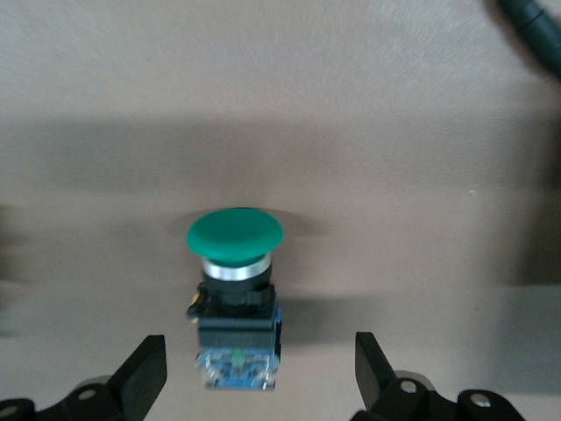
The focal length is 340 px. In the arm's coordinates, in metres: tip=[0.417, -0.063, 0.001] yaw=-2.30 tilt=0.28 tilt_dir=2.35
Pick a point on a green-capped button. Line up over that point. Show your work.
Green-capped button: at (234, 289)
Spot straight below the gripper: (261, 342)
Gap right in the image ~ -0.008 m
Gap up in the image ~ 0.041 m
Image right, in the arm's axes = (cos(yaw), sin(yaw)) = (cos(-2.30), sin(-2.30)) = (-0.666, -0.746)
Image up, in the arm's axes = (-sin(yaw), cos(yaw)) = (0.746, -0.666)
Move = gap right * image right + gap up * image up = -0.008 * (-0.666, -0.746) + 0.041 * (0.746, -0.666) = (0.036, -0.021) m
Goal = tip + move = (0.417, -0.063) + (0.036, -0.021) = (0.453, -0.084) m
Length of the move = sqrt(0.036**2 + (-0.021)**2) = 0.042 m
Already lined up (within 0.02 m)? 0.042 >= 0.02, so no
